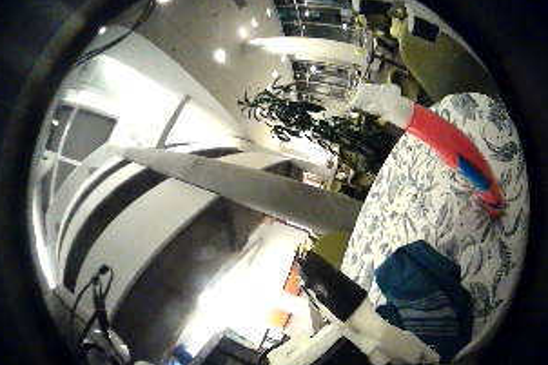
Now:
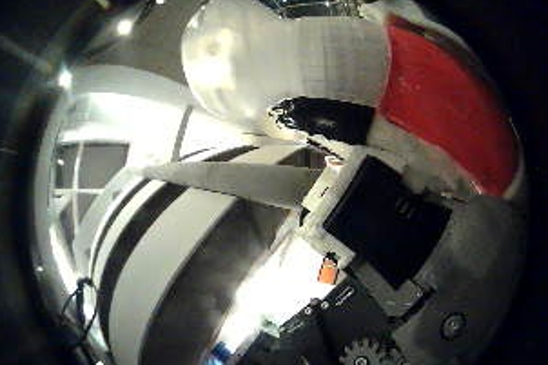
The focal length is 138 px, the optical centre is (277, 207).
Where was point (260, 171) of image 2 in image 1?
[245, 174]
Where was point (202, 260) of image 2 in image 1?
[173, 253]
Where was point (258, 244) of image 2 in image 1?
[229, 245]
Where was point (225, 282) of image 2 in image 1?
[193, 278]
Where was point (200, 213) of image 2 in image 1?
[178, 204]
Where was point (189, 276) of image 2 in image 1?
[159, 268]
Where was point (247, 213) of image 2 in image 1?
[225, 212]
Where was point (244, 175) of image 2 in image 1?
[228, 175]
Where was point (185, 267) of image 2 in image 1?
[157, 257]
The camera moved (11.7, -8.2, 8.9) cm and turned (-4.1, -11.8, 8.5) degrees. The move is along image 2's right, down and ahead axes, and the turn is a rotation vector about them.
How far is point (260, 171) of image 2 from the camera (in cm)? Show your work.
In image 1: (245, 174)
Lens distortion: small
Without the rotation = (245, 174) rotated by (4.1, 11.8, -8.5) degrees = (268, 168)
Shift in x = 268 - 260 = 8 px, too small to triangulate
Depth by eye ≈ 199.5 cm
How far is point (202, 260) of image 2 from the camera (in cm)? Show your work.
In image 1: (173, 253)
Lens distortion: too large to triangulate
Depth by eye ≈ 172.2 cm
